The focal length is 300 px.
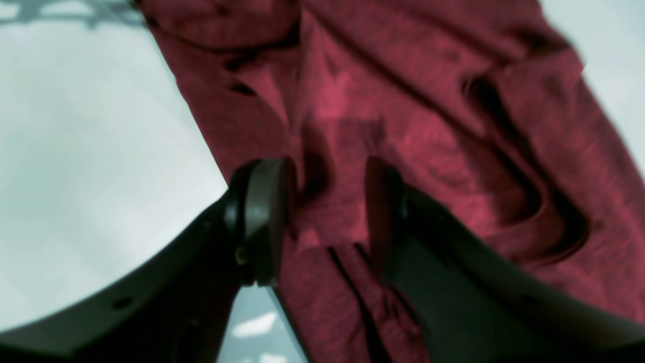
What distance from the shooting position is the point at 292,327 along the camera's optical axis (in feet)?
0.47

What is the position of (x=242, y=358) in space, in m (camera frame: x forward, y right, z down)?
(0.139, -0.038, 0.084)

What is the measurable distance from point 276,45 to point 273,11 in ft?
0.07

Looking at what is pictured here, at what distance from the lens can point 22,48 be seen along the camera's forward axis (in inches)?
5.88

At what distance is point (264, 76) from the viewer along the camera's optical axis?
14.0 centimetres

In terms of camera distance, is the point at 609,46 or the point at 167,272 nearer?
the point at 167,272

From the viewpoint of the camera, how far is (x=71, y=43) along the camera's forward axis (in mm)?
151

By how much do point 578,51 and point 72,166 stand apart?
286mm

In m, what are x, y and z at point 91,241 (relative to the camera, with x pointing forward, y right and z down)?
(0.141, -0.111, 0.029)

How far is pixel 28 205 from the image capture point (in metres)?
0.14

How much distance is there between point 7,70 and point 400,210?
0.667 feet

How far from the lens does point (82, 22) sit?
0.15m

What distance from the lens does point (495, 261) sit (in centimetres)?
6.2

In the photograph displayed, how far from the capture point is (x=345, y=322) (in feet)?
0.46

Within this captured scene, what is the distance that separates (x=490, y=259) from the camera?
2.45 inches

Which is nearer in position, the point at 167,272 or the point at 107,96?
the point at 167,272

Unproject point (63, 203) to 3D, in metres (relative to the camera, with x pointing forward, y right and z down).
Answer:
(0.142, -0.126, 0.011)

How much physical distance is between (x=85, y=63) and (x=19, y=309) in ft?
0.40

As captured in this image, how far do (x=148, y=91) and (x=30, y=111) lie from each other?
0.06m
